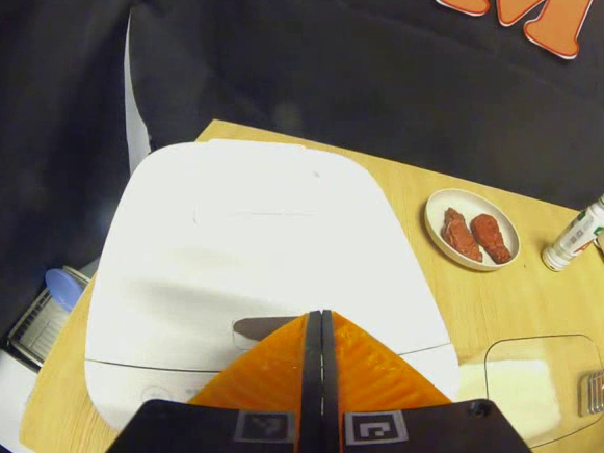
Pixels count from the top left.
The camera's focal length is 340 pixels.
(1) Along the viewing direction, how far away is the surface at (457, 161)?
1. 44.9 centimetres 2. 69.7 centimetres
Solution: 2
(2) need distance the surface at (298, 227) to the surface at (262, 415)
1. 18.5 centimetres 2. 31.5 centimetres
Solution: 1
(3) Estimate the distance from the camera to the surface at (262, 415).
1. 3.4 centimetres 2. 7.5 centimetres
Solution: 2
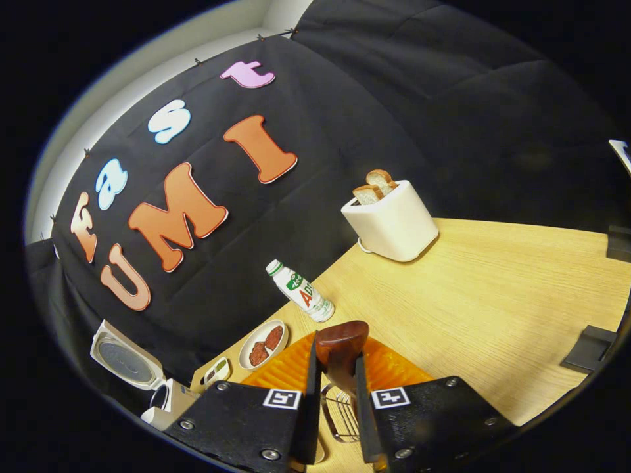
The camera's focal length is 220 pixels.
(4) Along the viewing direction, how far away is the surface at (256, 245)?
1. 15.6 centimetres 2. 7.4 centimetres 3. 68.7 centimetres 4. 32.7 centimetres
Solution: 3
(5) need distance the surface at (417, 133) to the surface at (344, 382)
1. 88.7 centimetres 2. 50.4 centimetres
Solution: 1
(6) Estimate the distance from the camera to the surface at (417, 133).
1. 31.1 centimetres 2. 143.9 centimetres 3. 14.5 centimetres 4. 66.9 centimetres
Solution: 4
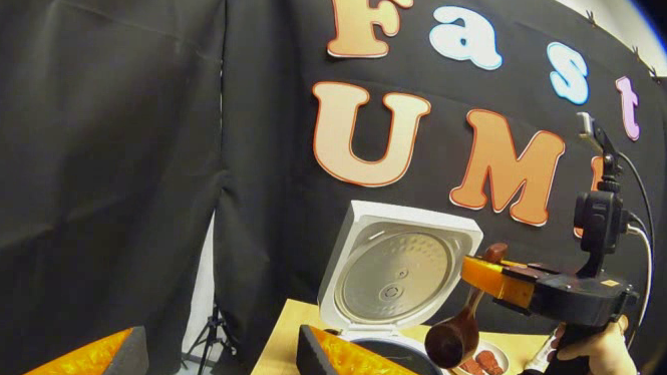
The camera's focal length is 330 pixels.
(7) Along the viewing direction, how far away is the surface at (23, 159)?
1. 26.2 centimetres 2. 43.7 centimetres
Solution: 1
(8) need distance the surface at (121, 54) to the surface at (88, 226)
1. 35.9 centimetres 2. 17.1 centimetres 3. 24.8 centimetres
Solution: 1
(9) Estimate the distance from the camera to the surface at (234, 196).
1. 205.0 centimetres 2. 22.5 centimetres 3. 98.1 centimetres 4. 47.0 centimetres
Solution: 3
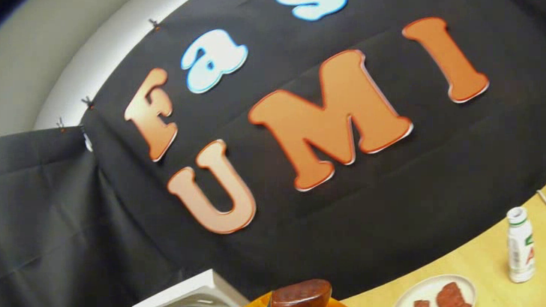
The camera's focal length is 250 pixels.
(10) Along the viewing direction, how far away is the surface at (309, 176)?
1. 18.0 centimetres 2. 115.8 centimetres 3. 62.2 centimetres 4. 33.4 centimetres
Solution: 3
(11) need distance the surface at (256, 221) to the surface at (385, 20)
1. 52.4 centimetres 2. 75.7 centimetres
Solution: 2
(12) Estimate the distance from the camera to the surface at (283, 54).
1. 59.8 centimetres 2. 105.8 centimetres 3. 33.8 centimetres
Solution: 1
